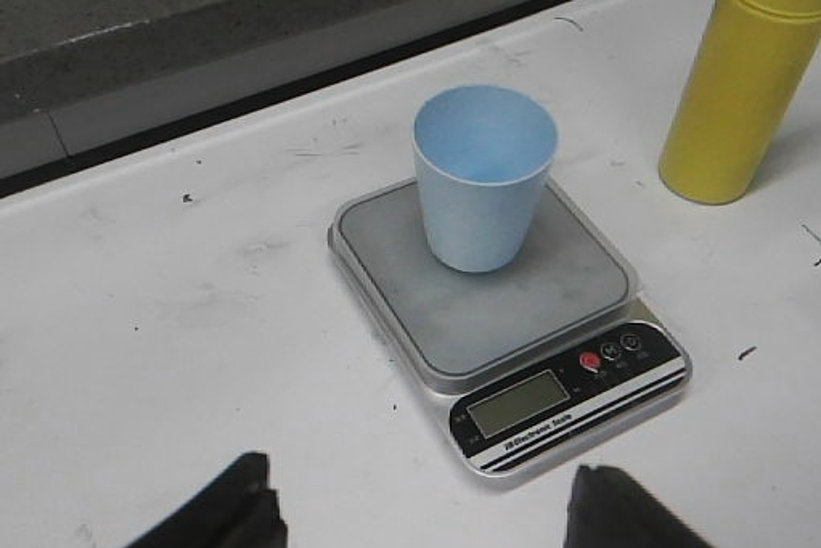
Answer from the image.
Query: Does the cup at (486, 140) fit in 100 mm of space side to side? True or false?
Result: True
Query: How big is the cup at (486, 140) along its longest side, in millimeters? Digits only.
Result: 99
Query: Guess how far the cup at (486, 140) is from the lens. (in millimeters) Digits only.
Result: 436
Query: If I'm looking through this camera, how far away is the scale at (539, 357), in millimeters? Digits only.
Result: 439
